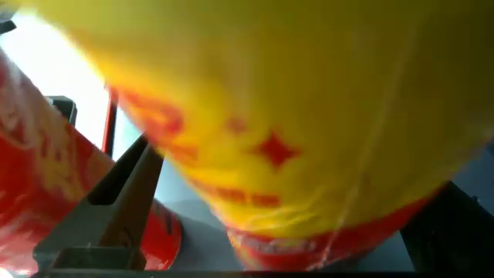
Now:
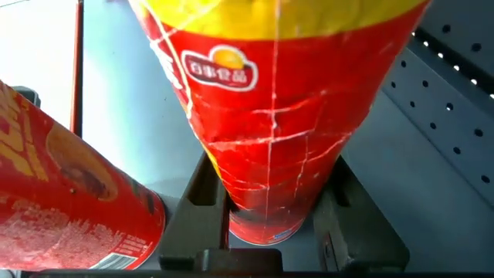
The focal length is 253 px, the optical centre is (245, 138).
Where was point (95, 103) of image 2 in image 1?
[128, 123]
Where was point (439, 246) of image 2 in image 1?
out of view
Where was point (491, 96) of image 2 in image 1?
out of view
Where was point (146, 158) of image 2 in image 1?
[169, 179]
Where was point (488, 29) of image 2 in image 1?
out of view
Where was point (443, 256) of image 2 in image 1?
out of view
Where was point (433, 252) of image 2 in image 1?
out of view
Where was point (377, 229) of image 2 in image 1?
on the gripper
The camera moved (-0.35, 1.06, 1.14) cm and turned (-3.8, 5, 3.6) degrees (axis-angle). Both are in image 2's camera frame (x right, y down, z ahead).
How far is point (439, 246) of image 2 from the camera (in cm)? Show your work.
In image 1: out of view, so can't triangulate
Depth by eye ≈ 16.9 cm
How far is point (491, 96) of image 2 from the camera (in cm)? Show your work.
In image 1: out of view, so can't triangulate
Depth by eye ≈ 16.6 cm
